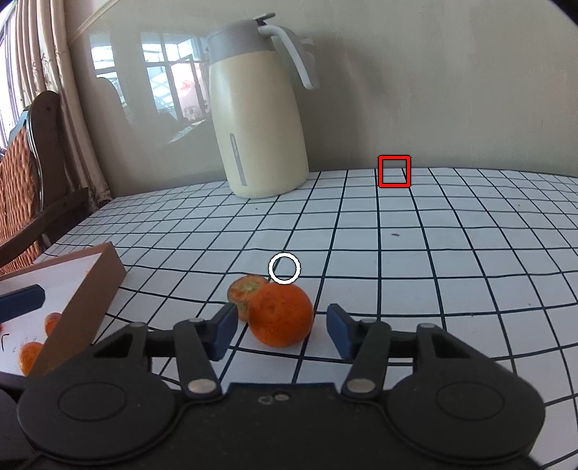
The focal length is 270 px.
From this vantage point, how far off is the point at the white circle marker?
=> Around 9.7 inches.
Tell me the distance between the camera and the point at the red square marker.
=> Around 15.9 inches.
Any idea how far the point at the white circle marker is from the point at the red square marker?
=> Around 10.9 inches.
